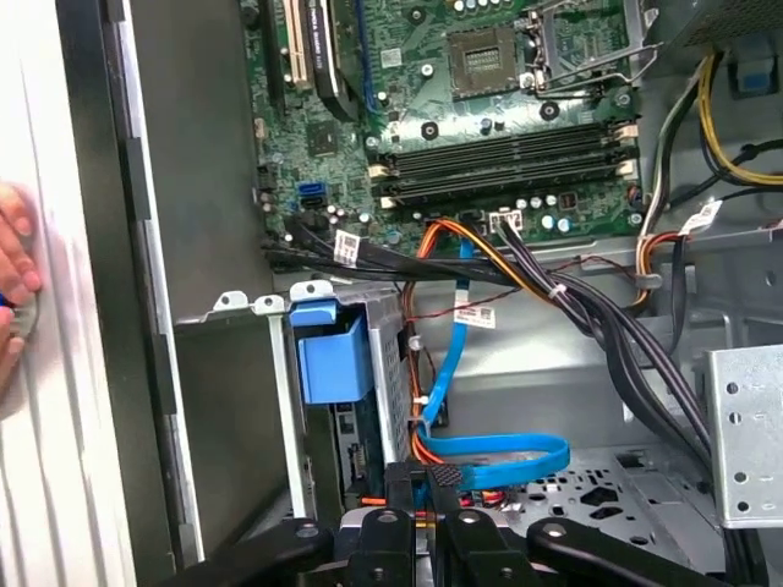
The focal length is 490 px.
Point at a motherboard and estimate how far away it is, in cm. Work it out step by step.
Location: (409, 113)
Edges: (255, 127), (636, 127)
Size in the image = 636 - 255 = 381 px
Actual size ≈ 24.2 cm
Depth = focal length × actual size / size in the image = 490 × 24.2 / 381 = 31.1 cm
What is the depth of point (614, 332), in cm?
22.8
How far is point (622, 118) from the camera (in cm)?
29.4
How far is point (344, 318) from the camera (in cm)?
19.8
